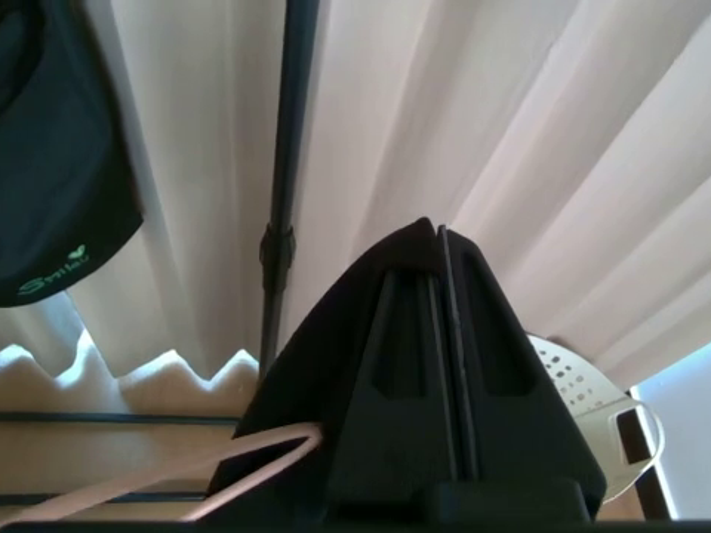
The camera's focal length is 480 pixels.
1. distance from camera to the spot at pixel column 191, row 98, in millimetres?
That's 597 millimetres.
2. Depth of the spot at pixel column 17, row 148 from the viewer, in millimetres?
Roughly 507 millimetres from the viewpoint.
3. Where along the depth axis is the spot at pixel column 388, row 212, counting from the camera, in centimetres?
Around 79.1 centimetres.
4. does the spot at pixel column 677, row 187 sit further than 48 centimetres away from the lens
Yes
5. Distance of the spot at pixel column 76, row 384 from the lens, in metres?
Around 1.167 metres.
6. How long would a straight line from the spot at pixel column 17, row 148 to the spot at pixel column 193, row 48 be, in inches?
Roughly 8.0 inches in a straight line.
